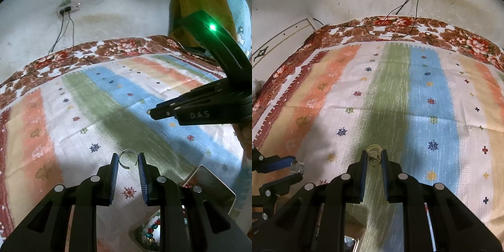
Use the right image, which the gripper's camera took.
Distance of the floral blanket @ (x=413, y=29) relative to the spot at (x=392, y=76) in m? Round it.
About 0.53 m.
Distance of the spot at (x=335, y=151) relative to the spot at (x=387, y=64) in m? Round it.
About 0.32 m.
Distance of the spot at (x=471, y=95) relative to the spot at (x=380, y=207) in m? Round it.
About 0.37 m.
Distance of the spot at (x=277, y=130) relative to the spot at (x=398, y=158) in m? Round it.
About 0.35 m.
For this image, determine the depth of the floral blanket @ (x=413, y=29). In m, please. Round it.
About 0.53 m.
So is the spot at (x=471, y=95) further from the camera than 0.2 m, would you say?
Yes.
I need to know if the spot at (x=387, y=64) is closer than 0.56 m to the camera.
Yes.
